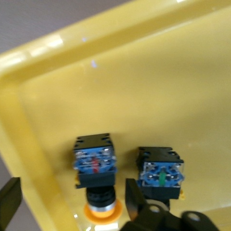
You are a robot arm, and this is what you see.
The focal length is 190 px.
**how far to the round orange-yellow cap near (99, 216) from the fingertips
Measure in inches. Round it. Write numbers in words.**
two inches

